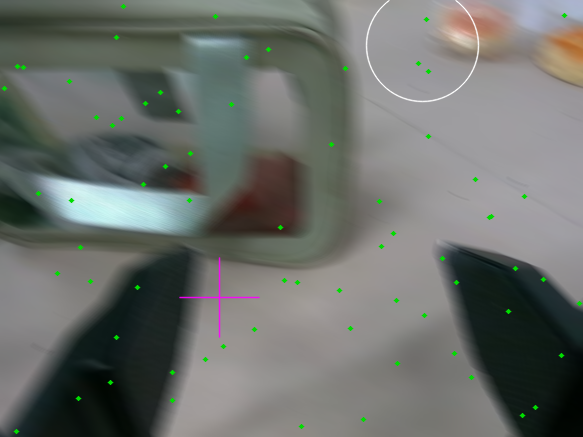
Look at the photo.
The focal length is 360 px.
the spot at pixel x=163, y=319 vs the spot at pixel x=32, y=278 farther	the spot at pixel x=32, y=278
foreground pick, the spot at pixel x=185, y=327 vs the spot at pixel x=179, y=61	the spot at pixel x=185, y=327
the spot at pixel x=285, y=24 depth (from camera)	14 cm
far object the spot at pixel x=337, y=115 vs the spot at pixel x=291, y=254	the spot at pixel x=291, y=254
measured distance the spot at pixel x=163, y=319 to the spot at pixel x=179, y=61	12 cm
